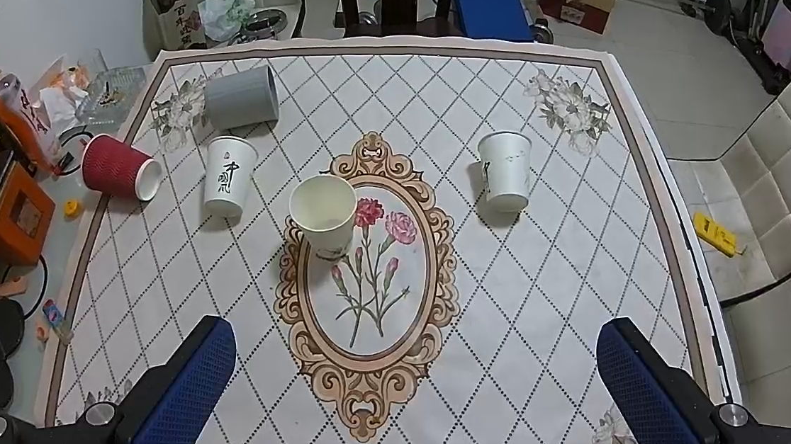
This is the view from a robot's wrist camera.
* **the white printed cup at (502, 151) width (real) (cm):** 6.1
* **front-most of the diamond-patterned cloth at (514, 396), the grey cup at (239, 99):** diamond-patterned cloth
* **the white printed cup at (502, 151) long side (cm):** 10.4
